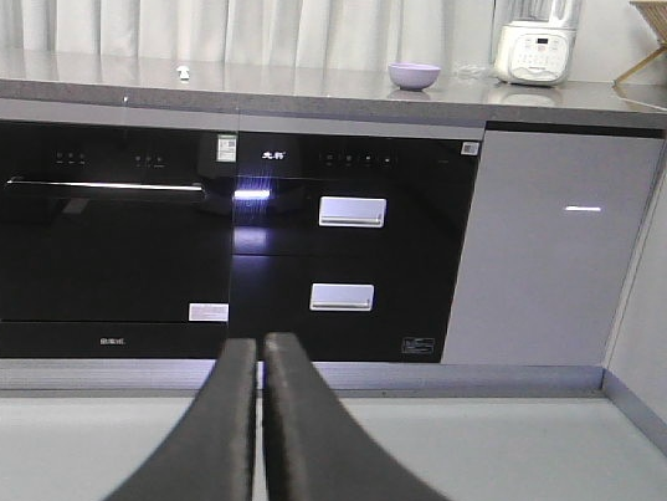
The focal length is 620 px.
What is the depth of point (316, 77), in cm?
172.9
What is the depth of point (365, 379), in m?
1.71
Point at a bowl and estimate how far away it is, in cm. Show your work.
Pixel: (411, 75)
Edges: (389, 74), (436, 78)
Size in pixels = sqrt((436 - 389)^2 + (78 - 74)^2) = 47 px
True size: about 11.5 cm
Depth = focal length * true size / size in pixels = 620 * 11.5 / 47 = 151.7 cm
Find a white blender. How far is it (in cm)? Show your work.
Pixel: (538, 34)
Edges: (511, 12), (577, 25)
Size in pixels = sqrt((577 - 511)^2 + (25 - 12)^2) = 67 px
True size: about 20.5 cm
Depth = focal length * true size / size in pixels = 620 * 20.5 / 67 = 189.7 cm
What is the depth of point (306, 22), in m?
1.94
